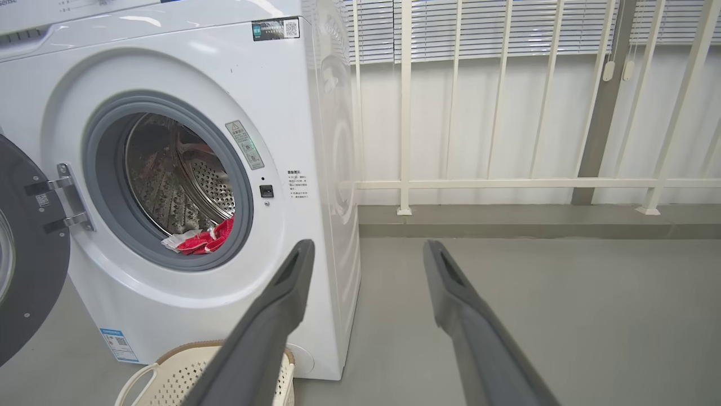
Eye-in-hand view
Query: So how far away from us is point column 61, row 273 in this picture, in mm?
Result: It's about 501 mm away.
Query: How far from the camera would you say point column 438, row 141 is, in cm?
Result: 129.2 cm or so.
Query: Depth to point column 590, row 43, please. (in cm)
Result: The depth is 111.6 cm.
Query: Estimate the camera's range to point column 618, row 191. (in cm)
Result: Somewhere near 131.7 cm.
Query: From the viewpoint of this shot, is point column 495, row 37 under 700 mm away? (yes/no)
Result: No.
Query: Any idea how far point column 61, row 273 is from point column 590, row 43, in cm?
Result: Roughly 186.8 cm in a straight line.
